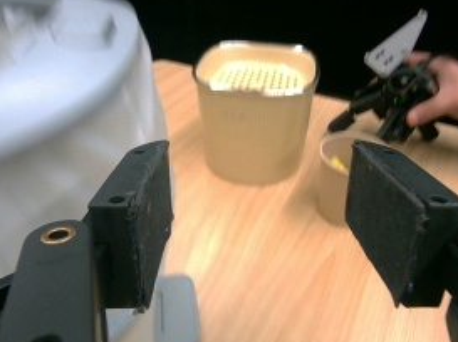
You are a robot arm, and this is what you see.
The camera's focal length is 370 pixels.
The real width of the cup near (x=255, y=76) is roughly 12.2 centimeters.
Tip to tip, the cup near (x=255, y=76) measures about 18.8 centimeters.
The cup near (x=255, y=76) lies at roughly 46.5 centimeters from the camera.
